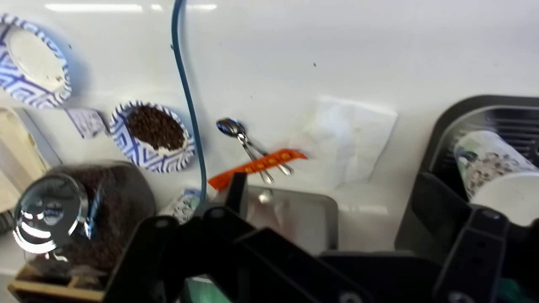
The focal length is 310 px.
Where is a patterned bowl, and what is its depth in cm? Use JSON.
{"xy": [145, 155], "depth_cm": 58.4}
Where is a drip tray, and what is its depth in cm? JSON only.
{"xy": [500, 111], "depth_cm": 41.8}
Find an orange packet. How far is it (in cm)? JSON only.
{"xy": [261, 167], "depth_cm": 55.7}
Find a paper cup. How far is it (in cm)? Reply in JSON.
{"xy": [484, 163], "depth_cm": 36.8}
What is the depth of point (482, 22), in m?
0.387
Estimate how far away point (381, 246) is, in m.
0.640
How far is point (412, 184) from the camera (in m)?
0.541
